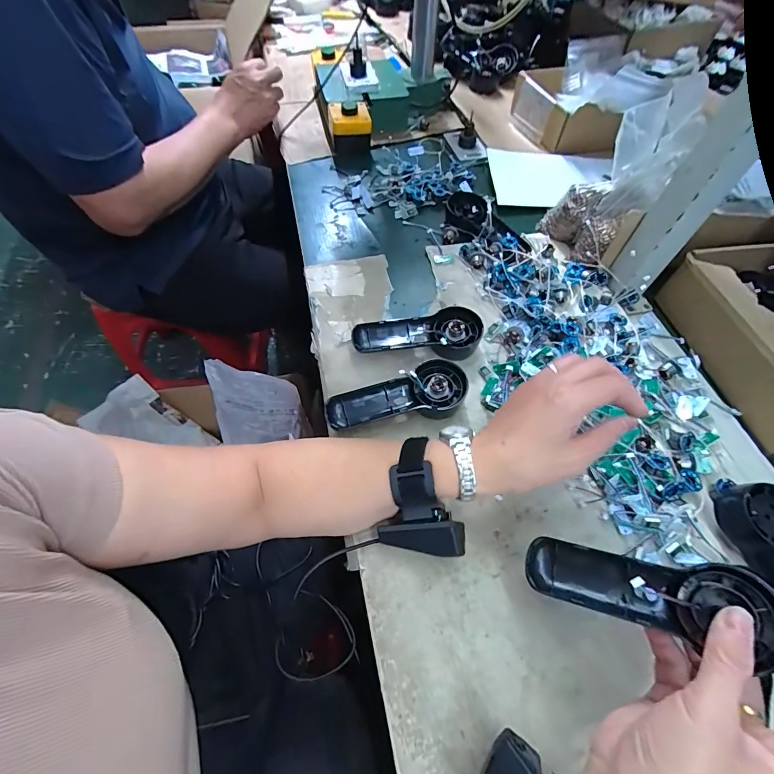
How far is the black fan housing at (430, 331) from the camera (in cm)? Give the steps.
Opposite edges: (351, 333), (482, 333)
Actual span: about 15.5 cm
Apparent span = 482 - 351 = 131 px
Focal length: about 390 px
Distance = focal length * actual span / apparent span = 390 * 15.5 / 131 = 46.1 cm
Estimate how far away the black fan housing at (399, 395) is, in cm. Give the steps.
Opposite edges: (327, 402), (468, 385)
Actual span: about 15.2 cm
Apparent span = sqrt((468 - 327)^2 + (402 - 385)^2) = 142 px
Distance = focal length * actual span / apparent span = 390 * 15.2 / 142 = 41.7 cm
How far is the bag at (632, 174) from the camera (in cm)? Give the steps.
Opposite edges: (706, 74), (573, 245)
Actual span: about 27.6 cm
Apparent span = sqrt((706 - 573)^2 + (245 - 74)^2) = 217 px
Distance = focal length * actual span / apparent span = 390 * 27.6 / 217 = 49.6 cm
